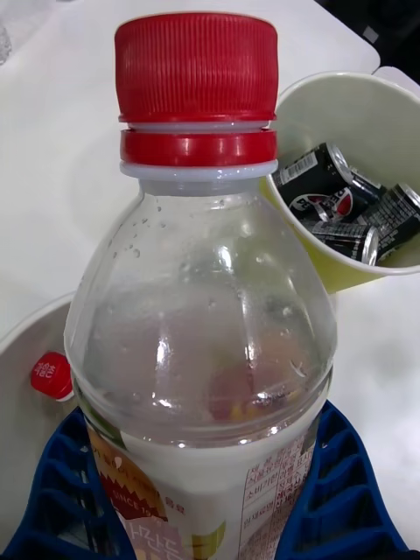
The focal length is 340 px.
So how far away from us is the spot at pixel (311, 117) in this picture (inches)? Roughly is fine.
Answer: 15 in
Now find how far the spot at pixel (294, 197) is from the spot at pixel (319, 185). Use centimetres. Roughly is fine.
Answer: 3 cm
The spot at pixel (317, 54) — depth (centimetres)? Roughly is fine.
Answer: 66 cm
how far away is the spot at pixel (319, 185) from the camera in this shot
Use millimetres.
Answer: 375 mm
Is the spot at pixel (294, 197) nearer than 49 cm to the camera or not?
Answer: Yes
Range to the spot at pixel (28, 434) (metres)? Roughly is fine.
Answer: 0.28 m
